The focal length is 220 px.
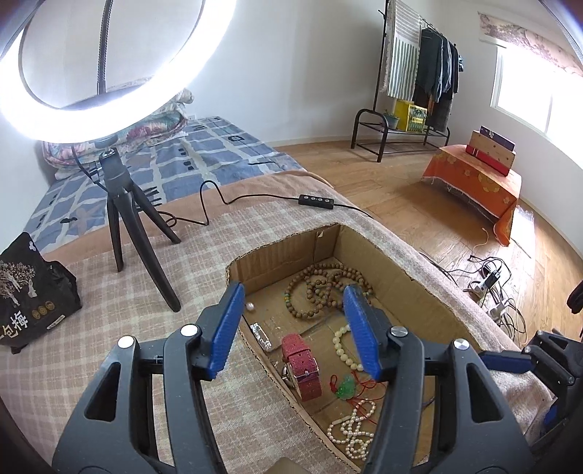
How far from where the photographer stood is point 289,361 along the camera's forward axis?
0.157 meters

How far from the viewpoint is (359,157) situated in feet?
5.443

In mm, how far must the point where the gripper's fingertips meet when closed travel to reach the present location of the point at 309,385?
89

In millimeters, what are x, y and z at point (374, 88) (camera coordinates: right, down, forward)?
(813, -1399, 1795)

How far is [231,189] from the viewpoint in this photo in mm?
469

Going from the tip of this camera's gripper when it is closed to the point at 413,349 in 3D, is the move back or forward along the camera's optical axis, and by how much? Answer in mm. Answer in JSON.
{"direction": "back", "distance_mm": 69}

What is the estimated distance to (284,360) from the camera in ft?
0.602

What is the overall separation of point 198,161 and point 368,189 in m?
0.947

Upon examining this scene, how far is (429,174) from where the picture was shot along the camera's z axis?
1328 millimetres

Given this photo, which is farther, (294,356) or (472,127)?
(472,127)

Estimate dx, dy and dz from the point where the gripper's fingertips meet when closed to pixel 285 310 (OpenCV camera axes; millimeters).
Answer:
(-7, 58, 118)

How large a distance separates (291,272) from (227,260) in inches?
3.77

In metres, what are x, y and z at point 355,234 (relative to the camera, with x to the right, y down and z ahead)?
(0.080, 0.006, 0.277)

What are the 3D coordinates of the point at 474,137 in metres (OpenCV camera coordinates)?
(1.377, -0.698, 1.171)

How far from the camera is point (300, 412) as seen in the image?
4.73 inches

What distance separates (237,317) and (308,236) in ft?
0.616

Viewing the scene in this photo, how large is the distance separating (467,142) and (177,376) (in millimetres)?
3144

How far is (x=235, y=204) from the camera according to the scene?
0.427m

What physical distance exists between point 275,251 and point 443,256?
89.5 cm

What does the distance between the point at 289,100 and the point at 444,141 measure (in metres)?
2.221

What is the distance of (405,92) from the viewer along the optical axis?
150.6cm

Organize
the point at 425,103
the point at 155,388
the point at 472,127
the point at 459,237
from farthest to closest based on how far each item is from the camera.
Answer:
the point at 472,127, the point at 425,103, the point at 459,237, the point at 155,388

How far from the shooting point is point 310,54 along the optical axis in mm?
1329

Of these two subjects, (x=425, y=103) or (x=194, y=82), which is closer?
(x=194, y=82)

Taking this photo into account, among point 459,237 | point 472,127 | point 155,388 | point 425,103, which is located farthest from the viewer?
point 472,127

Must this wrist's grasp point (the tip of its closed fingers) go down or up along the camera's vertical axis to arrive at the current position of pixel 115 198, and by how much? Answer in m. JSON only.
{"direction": "up", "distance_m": 0.069}
